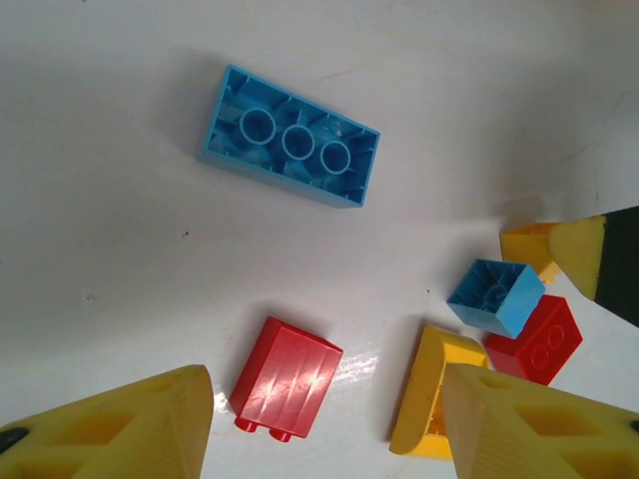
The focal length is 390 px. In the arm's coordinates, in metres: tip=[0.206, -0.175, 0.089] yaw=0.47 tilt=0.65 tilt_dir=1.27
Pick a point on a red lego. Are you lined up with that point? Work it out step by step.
Red lego: at (285, 379)
Spot straight below the gripper: (242, 325)
Error right in the picture ~ 0.012 m
Error up in the picture ~ -0.020 m
Picture right, in the arm's axes = (cos(yaw), sin(yaw)) = (cos(0.47), sin(0.47)) = (0.892, 0.453)
Picture up, in the arm's axes = (-sin(yaw), cos(yaw)) = (-0.453, 0.892)
Move = error right * picture right + error up * picture up = 0.012 * (0.892, 0.453) + (-0.020) * (-0.453, 0.892) = (0.020, -0.012) m
New position = tip + move = (0.206, -0.175) + (0.020, -0.012) = (0.226, -0.187) m
Length of the move = sqrt(0.020**2 + (-0.012)**2) = 0.023 m
Lined up (within 0.02 m)? 0.023 >= 0.02, so no
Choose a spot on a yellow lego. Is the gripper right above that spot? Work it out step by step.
Yellow lego: at (420, 431)
Spot straight below the gripper: (242, 325)
Error right in the picture ~ 0.075 m
Error up in the picture ~ -0.053 m
Picture right, in the arm's axes = (cos(yaw), sin(yaw)) = (cos(0.47), sin(0.47)) = (0.892, 0.453)
Picture up, in the arm's axes = (-sin(yaw), cos(yaw)) = (-0.453, 0.892)
Move = error right * picture right + error up * picture up = 0.075 * (0.892, 0.453) + (-0.053) * (-0.453, 0.892) = (0.091, -0.013) m
New position = tip + move = (0.206, -0.175) + (0.091, -0.013) = (0.297, -0.188) m
Length of the move = sqrt(0.091**2 + (-0.013)**2) = 0.092 m
Lined up (within 0.02 m)? 0.092 >= 0.02, so no
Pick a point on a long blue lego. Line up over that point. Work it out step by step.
Long blue lego: at (270, 135)
Spot straight below the gripper: (242, 325)
Error right in the picture ~ 0.004 m
Error up in the picture ~ 0.072 m
Picture right, in the arm's axes = (cos(yaw), sin(yaw)) = (cos(0.47), sin(0.47)) = (0.892, 0.453)
Picture up, in the arm's axes = (-sin(yaw), cos(yaw)) = (-0.453, 0.892)
Move = error right * picture right + error up * picture up = 0.004 * (0.892, 0.453) + 0.072 * (-0.453, 0.892) = (-0.029, 0.066) m
New position = tip + move = (0.206, -0.175) + (-0.029, 0.066) = (0.177, -0.109) m
Length of the move = sqrt((-0.029)**2 + 0.066**2) = 0.072 m
Lined up to begin with (within 0.02 m)? 0.072 >= 0.02, so no
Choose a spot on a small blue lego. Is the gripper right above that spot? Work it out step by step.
Small blue lego: at (506, 286)
Spot straight below the gripper: (242, 325)
Error right in the picture ~ 0.131 m
Error up in the picture ~ 0.009 m
Picture right, in the arm's axes = (cos(yaw), sin(yaw)) = (cos(0.47), sin(0.47)) = (0.892, 0.453)
Picture up, in the arm's axes = (-sin(yaw), cos(yaw)) = (-0.453, 0.892)
Move = error right * picture right + error up * picture up = 0.131 * (0.892, 0.453) + 0.009 * (-0.453, 0.892) = (0.113, 0.067) m
New position = tip + move = (0.206, -0.175) + (0.113, 0.067) = (0.319, -0.108) m
Length of the move = sqrt(0.113**2 + 0.067**2) = 0.131 m
Lined up (within 0.02 m)? 0.131 >= 0.02, so no
